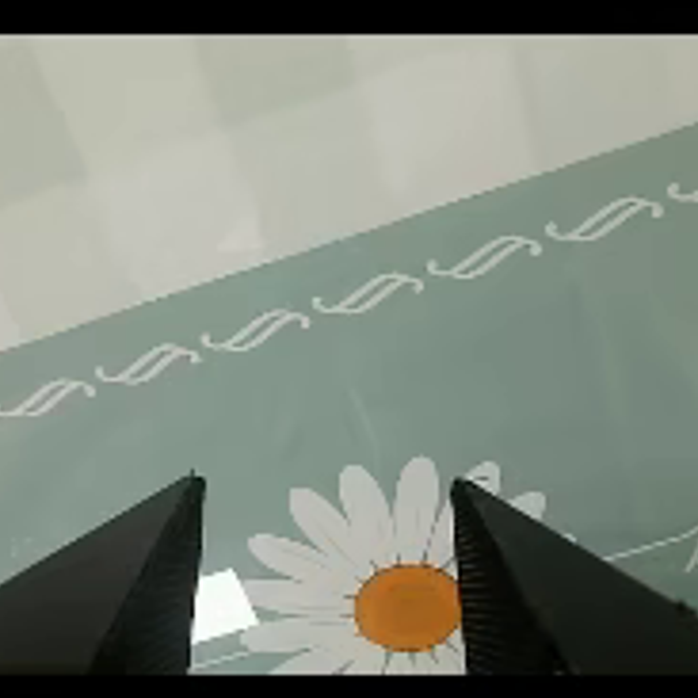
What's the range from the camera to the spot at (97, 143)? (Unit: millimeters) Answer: The spot at (97, 143) sits about 250 millimeters away.
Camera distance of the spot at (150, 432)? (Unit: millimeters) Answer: It's roughly 287 millimeters from the lens.
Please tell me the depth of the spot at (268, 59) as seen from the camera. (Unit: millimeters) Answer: The depth is 242 millimeters.
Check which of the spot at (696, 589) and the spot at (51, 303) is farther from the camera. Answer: The spot at (696, 589), it's more distant.
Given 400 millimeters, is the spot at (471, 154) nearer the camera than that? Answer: Yes
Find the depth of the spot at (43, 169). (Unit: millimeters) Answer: Around 251 millimeters.
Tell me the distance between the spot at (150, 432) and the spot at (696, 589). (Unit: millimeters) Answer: About 192 millimeters.
